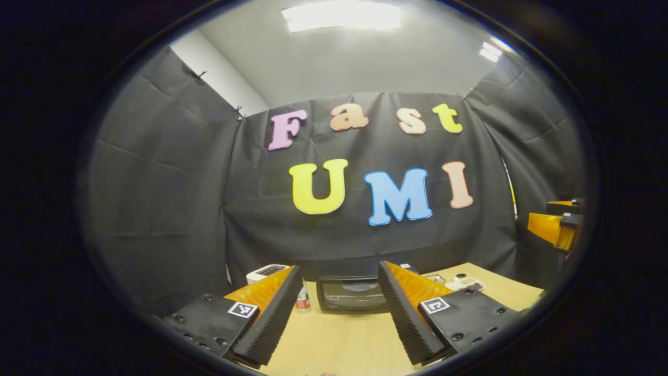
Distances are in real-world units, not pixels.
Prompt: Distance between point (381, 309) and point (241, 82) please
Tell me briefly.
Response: Best guess: 2.944 m.

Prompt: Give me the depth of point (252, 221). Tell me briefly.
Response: Around 0.935 m.

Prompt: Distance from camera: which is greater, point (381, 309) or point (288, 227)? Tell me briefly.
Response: I think point (288, 227).

